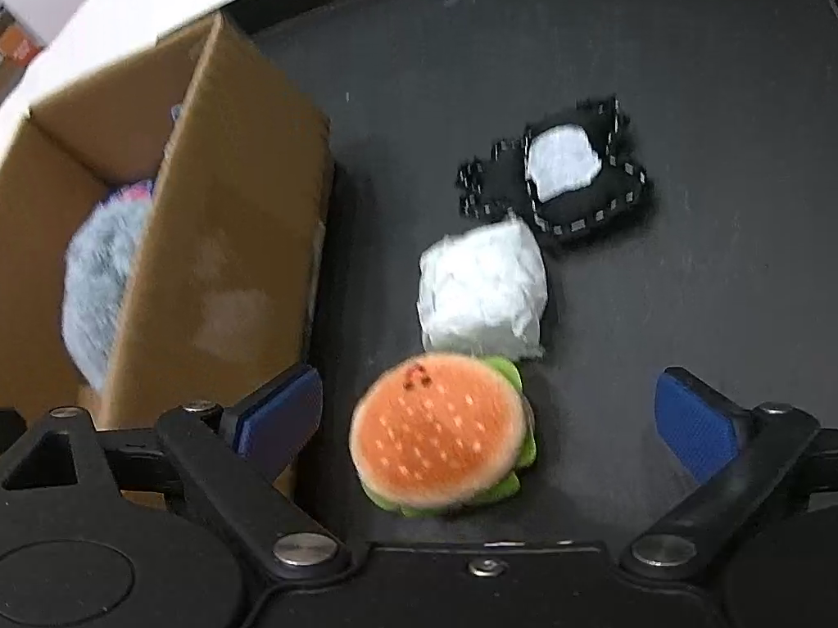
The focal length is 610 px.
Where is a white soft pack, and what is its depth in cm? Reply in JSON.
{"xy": [483, 293], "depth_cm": 18.5}
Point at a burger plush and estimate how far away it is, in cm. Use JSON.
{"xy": [442, 432], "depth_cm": 16.7}
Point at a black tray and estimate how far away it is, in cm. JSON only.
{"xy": [799, 97], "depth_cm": 20.5}
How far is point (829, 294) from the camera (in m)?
0.170
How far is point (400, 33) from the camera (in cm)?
30.2
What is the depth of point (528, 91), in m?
0.252
